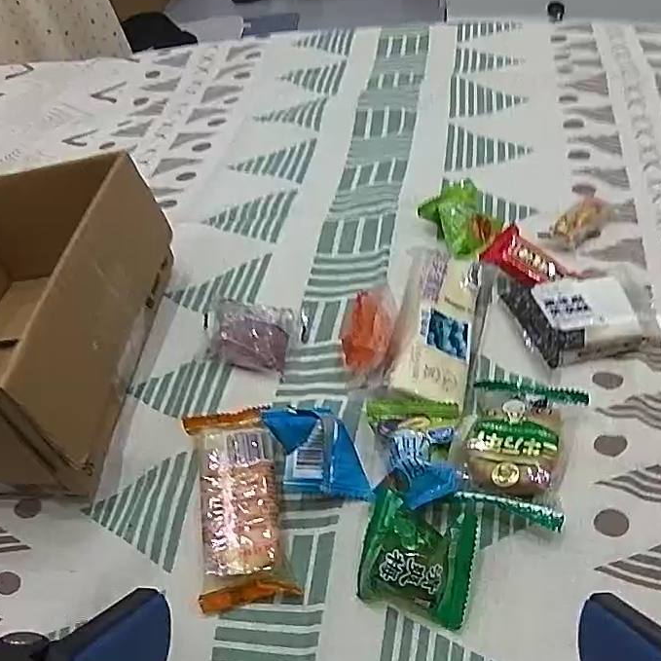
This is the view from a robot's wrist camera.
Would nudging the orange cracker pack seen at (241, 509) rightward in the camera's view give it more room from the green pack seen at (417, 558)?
no
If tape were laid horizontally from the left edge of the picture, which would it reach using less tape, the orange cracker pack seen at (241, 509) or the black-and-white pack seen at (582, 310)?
the orange cracker pack
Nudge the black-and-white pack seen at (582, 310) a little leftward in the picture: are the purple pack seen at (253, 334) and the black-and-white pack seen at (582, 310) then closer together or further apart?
closer together
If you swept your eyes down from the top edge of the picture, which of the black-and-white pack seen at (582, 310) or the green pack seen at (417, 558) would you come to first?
the black-and-white pack
